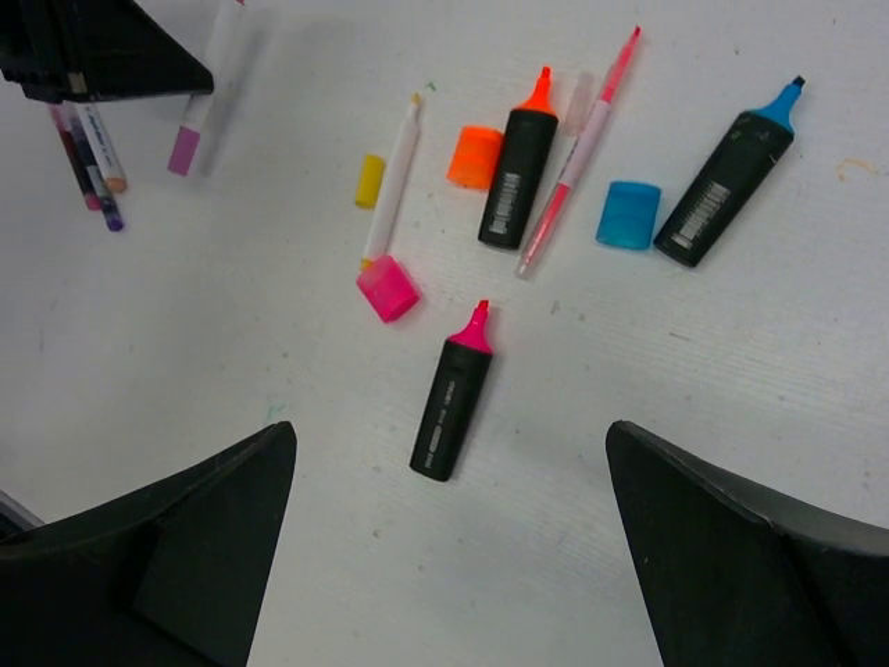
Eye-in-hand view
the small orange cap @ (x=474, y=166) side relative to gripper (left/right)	right
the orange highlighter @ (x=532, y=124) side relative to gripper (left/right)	right
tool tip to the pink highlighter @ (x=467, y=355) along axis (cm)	10
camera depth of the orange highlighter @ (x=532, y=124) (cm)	29
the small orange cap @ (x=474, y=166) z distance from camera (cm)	30
